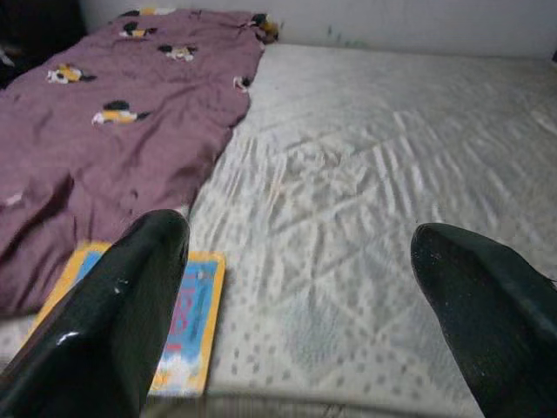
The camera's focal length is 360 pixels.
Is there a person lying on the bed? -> No, nobody is there.
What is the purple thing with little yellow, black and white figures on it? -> It's a piece of fabric that looks like a blanket or bedsheet.
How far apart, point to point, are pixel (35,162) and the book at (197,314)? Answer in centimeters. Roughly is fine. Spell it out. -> forty-five centimetres
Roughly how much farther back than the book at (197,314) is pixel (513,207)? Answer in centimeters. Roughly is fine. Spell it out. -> twenty-one centimetres
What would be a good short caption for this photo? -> Gripper reaching over a quilted mattress
